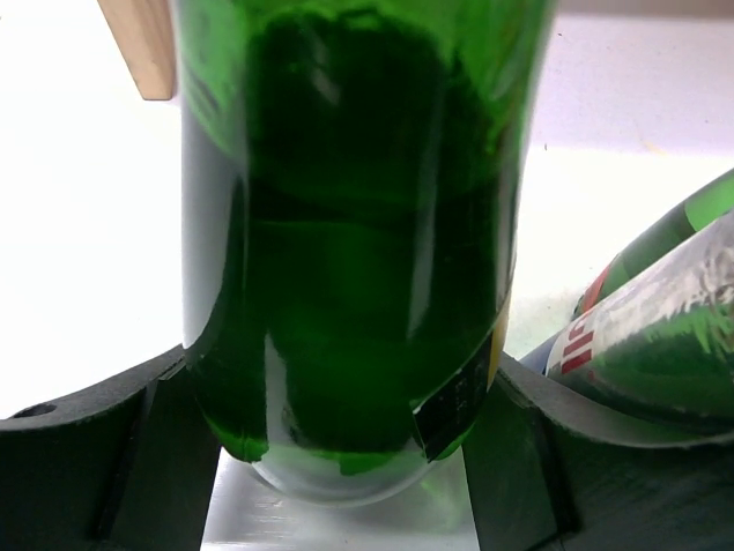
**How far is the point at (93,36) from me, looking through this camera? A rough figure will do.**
25 centimeters

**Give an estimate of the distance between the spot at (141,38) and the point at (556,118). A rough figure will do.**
21 centimeters

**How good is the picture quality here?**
The image is bright and overexposed in the pale background, and somewhat soft and grainy.

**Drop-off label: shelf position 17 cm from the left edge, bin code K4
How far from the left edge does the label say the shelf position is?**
The label says the shelf position is 17 cm from the left edge.

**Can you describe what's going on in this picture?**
A green, see-through bottle-like object fills the middle of the view, between two dark gripper fingers. More green items with white and red markings are at the right edge, and a piece that looks like wood is at the top left. The surroundings are mostly white.

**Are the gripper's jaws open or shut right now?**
Open, spread apart

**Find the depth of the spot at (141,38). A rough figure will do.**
20 centimeters

